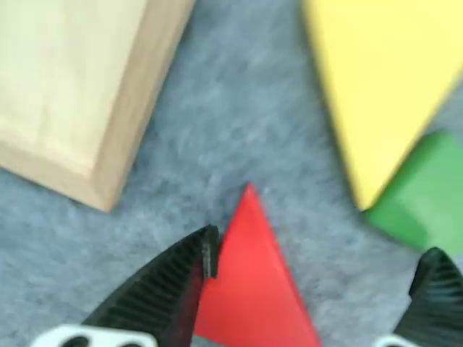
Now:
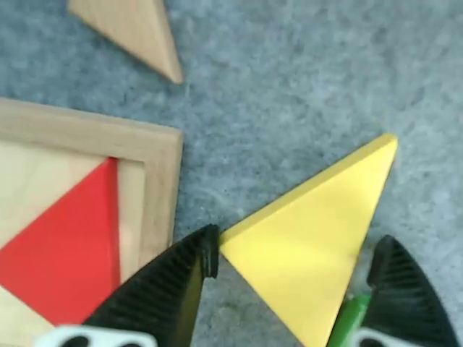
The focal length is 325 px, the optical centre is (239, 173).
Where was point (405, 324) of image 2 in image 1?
on the gripper
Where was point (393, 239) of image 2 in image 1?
on the gripper
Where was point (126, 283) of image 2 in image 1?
on the gripper
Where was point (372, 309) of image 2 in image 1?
on the gripper
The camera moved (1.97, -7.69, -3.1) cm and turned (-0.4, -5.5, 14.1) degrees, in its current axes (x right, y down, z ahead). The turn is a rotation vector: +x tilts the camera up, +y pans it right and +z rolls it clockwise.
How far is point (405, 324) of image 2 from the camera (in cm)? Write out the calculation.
In image 1: it moves with the camera, so can't triangulate
Estimated depth: about 7.8 cm
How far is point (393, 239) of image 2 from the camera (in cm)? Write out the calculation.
In image 1: it moves with the camera, so can't triangulate
Estimated depth: about 11.1 cm
